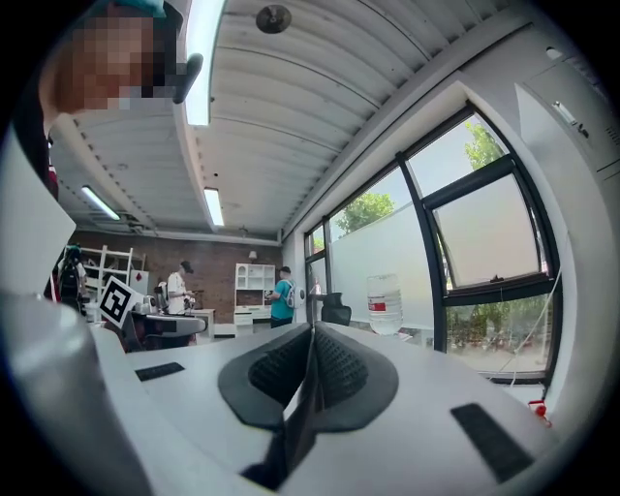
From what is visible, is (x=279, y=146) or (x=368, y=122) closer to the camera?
(x=368, y=122)

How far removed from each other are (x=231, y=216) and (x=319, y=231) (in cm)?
226.9

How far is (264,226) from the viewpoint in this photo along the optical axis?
13.592ft

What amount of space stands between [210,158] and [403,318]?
3.329 metres

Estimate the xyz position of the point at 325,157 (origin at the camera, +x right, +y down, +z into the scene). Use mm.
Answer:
(203, -1366, 1953)

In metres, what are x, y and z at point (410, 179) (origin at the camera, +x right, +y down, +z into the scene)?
(1.047, -0.740, 1.290)

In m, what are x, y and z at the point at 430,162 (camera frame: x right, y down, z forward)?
(1.277, -0.936, 1.169)

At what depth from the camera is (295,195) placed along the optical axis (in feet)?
9.334

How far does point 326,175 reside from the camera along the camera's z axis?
2.194 m

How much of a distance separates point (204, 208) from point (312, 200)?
2213 millimetres

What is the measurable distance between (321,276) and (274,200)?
6.361 feet

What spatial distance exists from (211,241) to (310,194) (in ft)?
10.652

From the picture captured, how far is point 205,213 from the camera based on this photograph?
2.732m

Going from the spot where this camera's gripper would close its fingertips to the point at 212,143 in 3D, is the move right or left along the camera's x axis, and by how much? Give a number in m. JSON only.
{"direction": "left", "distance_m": 1.322}

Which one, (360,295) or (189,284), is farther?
(189,284)

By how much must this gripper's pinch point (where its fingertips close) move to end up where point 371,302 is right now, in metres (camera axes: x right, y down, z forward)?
(0.448, 0.337, 0.887)

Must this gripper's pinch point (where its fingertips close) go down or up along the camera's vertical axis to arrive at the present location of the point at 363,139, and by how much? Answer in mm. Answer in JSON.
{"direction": "up", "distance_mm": 1351}

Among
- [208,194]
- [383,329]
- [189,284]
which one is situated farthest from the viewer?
[189,284]

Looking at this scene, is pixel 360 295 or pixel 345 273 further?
pixel 345 273

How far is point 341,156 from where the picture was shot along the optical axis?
1.841 metres

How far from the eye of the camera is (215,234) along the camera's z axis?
3.825m

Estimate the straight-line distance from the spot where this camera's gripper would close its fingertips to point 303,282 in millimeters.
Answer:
3659

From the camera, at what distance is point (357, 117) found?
1339 millimetres

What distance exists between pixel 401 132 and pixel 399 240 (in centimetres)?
121.4

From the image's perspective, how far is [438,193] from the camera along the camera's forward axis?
1.061 metres

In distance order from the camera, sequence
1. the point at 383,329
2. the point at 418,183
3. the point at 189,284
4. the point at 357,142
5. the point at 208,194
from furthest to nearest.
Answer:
1. the point at 189,284
2. the point at 208,194
3. the point at 357,142
4. the point at 418,183
5. the point at 383,329

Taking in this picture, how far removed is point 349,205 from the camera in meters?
2.448
